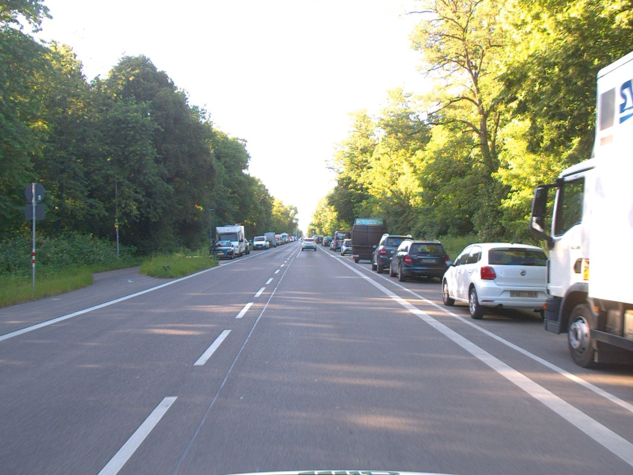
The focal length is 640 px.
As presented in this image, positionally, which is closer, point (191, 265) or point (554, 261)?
point (554, 261)

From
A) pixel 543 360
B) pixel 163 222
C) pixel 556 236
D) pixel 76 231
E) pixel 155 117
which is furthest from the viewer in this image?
pixel 163 222

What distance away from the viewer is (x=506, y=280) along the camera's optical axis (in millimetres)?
12233

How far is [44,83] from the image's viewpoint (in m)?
36.4

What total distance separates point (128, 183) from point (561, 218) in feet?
119

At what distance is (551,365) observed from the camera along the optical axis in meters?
7.86

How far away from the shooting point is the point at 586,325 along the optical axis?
310 inches

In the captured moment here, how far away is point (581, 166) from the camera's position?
8367 millimetres

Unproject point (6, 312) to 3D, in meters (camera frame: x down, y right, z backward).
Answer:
(1.70, -7.38, -15.23)

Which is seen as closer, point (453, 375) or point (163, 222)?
point (453, 375)

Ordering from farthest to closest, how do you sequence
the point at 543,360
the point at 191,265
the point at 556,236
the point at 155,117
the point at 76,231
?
1. the point at 155,117
2. the point at 76,231
3. the point at 191,265
4. the point at 556,236
5. the point at 543,360

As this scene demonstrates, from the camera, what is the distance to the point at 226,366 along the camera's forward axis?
7605 millimetres

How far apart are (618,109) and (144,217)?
4649 centimetres

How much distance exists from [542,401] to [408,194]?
2486 inches

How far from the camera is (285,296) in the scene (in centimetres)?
1646

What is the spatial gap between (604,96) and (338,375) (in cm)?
431

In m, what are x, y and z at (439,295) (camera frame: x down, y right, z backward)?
(1.51, 3.37, -17.55)

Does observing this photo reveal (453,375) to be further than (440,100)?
No

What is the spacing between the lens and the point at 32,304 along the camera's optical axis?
17.0m

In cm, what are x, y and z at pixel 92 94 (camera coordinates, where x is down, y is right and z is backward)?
(-800, -1309, -3732)

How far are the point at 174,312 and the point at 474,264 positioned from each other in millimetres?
6261

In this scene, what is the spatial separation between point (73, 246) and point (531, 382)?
3339cm

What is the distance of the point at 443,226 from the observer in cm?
5357
